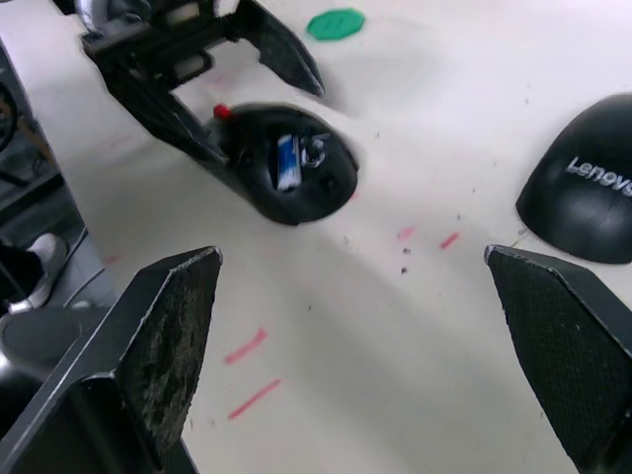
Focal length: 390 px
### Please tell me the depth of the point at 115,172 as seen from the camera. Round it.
26 cm

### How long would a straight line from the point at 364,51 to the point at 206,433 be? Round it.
25 cm

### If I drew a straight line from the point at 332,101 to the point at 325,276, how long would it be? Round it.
12 cm

